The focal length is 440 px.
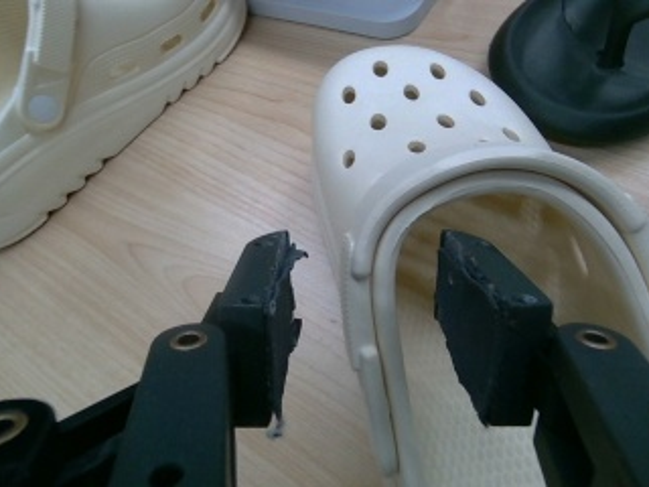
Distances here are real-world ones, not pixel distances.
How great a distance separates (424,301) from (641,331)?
0.331 feet

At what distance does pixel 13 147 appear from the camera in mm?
242

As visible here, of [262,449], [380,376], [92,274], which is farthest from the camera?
[92,274]

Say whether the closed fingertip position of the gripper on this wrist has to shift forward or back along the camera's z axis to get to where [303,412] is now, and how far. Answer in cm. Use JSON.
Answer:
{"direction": "forward", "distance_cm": 7.6}

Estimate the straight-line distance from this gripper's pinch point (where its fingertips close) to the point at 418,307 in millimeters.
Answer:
97

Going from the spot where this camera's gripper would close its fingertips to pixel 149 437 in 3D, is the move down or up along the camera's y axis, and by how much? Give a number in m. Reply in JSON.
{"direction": "down", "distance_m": 0.017}

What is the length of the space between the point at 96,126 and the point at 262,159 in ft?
0.347

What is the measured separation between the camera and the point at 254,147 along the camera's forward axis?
0.271 meters

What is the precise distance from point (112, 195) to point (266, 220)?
10.6 centimetres

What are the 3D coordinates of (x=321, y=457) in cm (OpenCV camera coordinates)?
(-0.1, 8.7, 17.8)

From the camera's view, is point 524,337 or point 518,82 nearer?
point 524,337

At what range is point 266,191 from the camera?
0.827 feet

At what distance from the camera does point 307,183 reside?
0.250 meters

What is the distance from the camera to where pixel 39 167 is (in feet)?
0.836

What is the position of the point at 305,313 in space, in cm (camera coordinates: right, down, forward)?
(-0.9, 3.3, 21.0)

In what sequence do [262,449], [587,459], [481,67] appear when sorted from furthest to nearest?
[481,67] → [262,449] → [587,459]

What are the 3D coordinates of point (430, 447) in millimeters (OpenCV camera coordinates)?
(42, 80, 172)

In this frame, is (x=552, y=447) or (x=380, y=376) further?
(x=380, y=376)

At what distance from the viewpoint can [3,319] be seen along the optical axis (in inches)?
9.58

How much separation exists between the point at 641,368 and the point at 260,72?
11.59 inches

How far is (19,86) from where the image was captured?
0.761ft

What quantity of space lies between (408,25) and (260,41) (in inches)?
4.23

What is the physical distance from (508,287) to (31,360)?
0.242 meters

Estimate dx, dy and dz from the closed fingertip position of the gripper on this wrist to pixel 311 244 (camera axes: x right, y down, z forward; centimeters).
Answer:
(-1.7, -0.6, 11.7)

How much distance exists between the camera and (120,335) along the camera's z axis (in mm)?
224

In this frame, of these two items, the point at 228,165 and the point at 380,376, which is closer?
the point at 380,376

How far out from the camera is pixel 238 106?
11.53 inches
